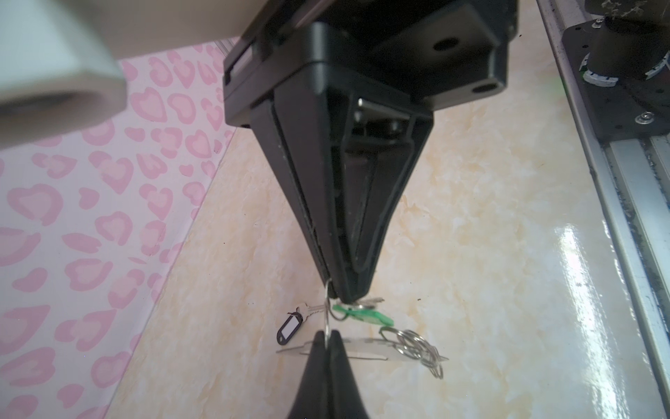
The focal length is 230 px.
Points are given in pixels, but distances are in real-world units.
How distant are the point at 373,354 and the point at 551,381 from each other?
0.162m

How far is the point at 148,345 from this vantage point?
45.8 centimetres

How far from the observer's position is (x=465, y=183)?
1.060 feet

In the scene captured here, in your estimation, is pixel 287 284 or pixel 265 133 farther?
pixel 287 284

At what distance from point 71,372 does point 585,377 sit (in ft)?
2.367

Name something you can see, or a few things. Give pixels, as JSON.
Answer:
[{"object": "green key", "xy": [365, 316]}]

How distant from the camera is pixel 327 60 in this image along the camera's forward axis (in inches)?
2.39

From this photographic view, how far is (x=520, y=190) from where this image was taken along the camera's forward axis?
289 millimetres

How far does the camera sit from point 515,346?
22.9cm

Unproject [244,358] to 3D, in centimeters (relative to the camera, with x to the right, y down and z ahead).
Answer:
(-12.1, 20.9, 35.3)

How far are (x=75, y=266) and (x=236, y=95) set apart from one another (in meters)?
0.551

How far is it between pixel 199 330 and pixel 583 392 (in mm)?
497

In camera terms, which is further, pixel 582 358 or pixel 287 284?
pixel 287 284

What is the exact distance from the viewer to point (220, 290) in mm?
437

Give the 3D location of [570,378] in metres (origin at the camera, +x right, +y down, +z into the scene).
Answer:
(0.215, 0.138, 0.205)

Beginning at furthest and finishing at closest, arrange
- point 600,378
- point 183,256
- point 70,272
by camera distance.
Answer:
point 183,256 → point 70,272 → point 600,378

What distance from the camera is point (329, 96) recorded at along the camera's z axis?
0.065 metres

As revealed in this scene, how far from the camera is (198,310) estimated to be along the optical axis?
440 mm
